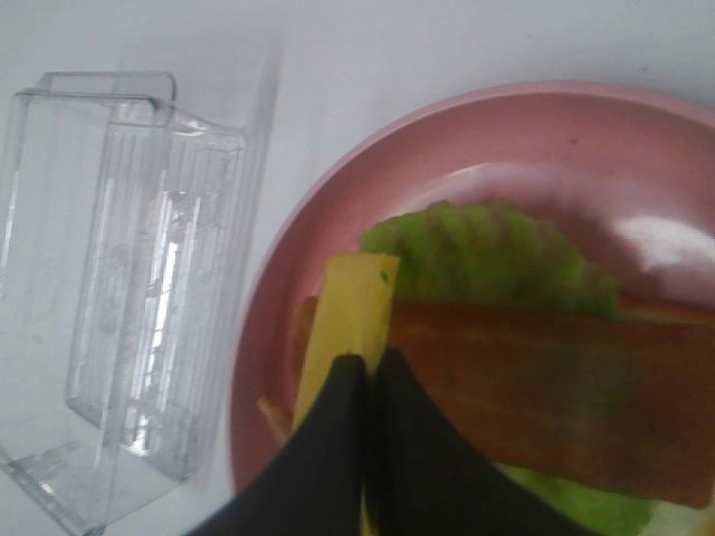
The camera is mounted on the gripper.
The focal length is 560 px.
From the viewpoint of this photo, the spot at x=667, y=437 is 5.1 in away.
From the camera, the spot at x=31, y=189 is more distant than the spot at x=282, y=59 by 3.2 in.
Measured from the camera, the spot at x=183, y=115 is 11.1 in away.
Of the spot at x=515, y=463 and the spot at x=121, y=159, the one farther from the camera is the spot at x=121, y=159.
